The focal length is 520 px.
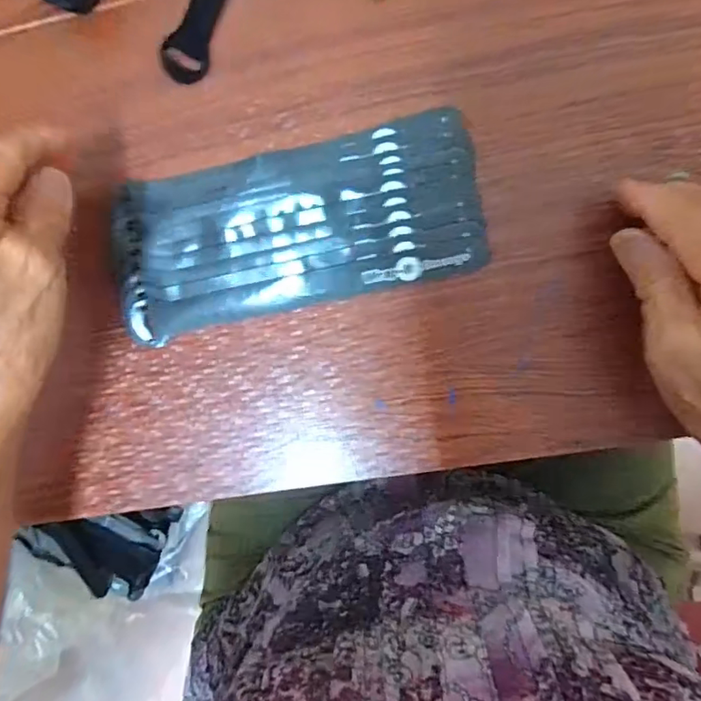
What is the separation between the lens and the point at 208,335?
29.5 cm

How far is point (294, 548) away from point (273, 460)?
0.092 metres

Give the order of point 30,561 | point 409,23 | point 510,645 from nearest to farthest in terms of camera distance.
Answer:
point 510,645, point 409,23, point 30,561

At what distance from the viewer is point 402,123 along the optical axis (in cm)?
27.9

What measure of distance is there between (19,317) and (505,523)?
0.902 ft

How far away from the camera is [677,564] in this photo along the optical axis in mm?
416

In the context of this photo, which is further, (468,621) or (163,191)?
(163,191)

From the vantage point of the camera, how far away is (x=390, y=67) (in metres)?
0.280

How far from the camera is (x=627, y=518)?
1.320ft

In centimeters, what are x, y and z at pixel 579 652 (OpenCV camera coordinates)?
(9.9, 13.1, 23.6)

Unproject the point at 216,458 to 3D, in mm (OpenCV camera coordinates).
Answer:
(-78, 62, 297)

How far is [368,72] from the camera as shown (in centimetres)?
28.2

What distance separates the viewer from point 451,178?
27.4 cm

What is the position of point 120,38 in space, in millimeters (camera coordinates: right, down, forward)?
(-129, -175, 283)

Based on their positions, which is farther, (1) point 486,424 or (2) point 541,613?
(1) point 486,424

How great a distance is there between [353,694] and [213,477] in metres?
0.130

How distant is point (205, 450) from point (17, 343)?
0.402ft

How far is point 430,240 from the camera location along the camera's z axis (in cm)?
27.8

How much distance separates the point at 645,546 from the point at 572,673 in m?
0.220

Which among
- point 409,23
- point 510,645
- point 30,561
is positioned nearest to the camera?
point 510,645

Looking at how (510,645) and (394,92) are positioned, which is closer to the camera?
(510,645)

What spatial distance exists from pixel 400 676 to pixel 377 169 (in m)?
0.244

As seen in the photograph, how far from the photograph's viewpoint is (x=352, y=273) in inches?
11.33
